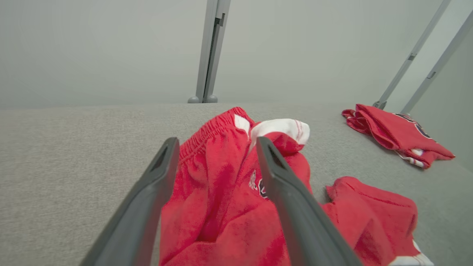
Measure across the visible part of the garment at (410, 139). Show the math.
Real size ≈ 19.6 cm
Endpoints: (356, 107), (442, 159)
Size in the image = sqrt((442 - 356)^2 + (159 - 107)^2) = 100 px
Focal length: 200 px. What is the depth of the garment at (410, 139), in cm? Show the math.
Depth = focal length * real size / size in the image = 200 * 19.6 / 100 = 39.2 cm
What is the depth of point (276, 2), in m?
0.609
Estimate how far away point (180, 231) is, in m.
0.122
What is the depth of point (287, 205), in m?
0.070
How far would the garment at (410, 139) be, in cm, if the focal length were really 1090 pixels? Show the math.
Depth = focal length * real size / size in the image = 1090 * 19.6 / 100 = 213.6 cm
